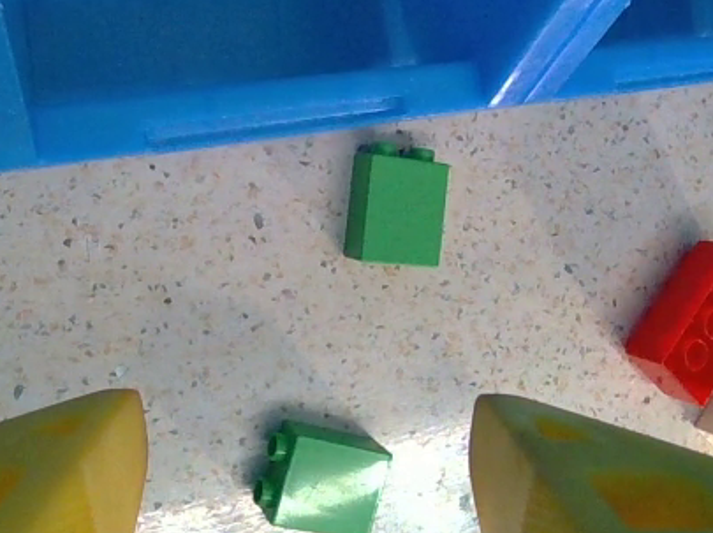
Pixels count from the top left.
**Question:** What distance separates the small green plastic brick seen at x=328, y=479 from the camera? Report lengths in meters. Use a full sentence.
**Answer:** Seen from the camera, the small green plastic brick seen at x=328, y=479 lies at a depth of 0.235 m.

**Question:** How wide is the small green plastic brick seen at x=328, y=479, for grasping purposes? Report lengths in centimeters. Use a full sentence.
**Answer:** The span of the small green plastic brick seen at x=328, y=479 from edge to edge is 4.3 cm.

